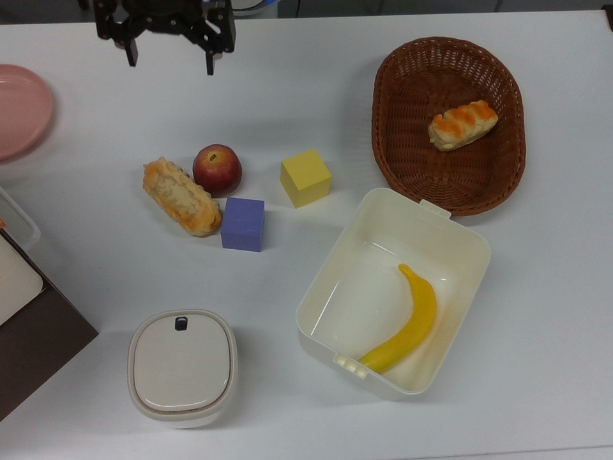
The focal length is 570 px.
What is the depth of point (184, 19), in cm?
60.7
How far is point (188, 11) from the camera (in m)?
0.60
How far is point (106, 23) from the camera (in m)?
0.62
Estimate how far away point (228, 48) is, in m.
0.64
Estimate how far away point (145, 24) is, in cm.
60.7
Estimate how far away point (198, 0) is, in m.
0.60
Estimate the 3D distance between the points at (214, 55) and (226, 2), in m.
0.07
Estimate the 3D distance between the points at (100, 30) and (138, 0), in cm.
9.6
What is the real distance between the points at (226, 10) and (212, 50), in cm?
5.3
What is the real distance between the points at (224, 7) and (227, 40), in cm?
3.8
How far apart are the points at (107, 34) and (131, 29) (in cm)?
3.5
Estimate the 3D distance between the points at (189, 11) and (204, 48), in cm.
5.2
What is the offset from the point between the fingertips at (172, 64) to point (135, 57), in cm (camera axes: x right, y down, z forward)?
-4.3, -0.6, -0.6
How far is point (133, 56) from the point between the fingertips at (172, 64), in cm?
4.6
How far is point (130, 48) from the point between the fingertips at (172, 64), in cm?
5.3
